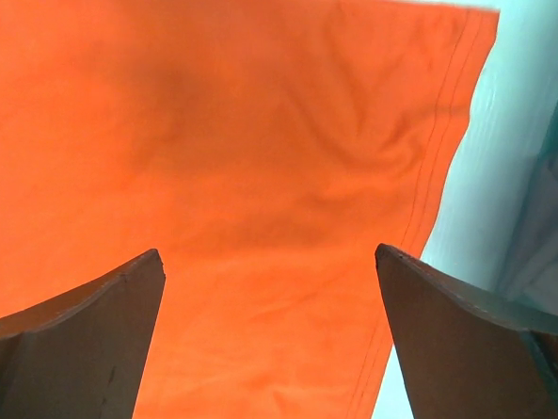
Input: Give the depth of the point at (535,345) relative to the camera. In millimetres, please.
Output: 61 mm
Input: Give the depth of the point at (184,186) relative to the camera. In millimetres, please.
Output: 207 mm
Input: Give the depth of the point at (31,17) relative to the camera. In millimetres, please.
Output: 176 mm
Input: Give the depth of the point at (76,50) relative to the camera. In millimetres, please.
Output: 181 mm
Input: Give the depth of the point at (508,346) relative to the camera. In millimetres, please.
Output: 68 mm
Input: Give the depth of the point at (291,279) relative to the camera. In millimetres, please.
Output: 231 mm
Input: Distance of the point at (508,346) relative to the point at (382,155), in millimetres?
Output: 145 mm
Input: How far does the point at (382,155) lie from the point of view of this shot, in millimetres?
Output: 201 mm
